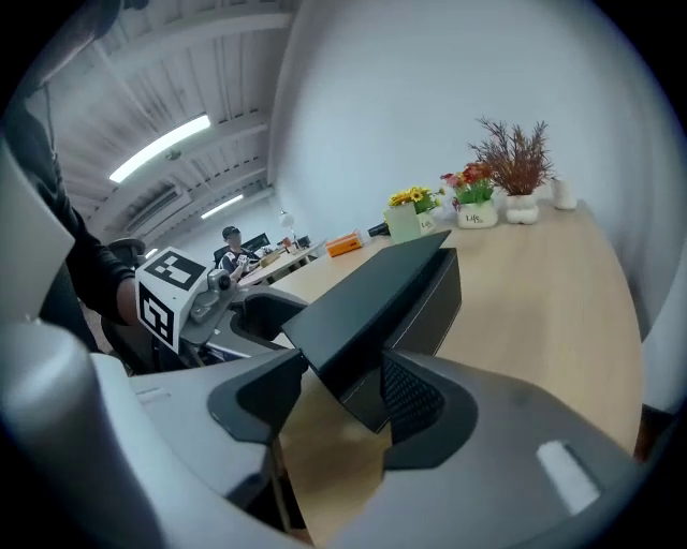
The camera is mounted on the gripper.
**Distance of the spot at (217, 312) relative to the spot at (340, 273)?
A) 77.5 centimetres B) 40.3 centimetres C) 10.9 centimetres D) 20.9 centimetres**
B

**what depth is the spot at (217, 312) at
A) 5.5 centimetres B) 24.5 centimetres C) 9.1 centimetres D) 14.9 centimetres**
D

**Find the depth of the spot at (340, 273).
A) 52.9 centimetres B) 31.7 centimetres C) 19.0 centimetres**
A

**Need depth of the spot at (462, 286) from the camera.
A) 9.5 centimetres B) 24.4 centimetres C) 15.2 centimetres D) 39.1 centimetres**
B

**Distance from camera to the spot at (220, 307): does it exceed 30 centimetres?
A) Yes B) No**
B

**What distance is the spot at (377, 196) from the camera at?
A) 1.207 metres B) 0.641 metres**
A

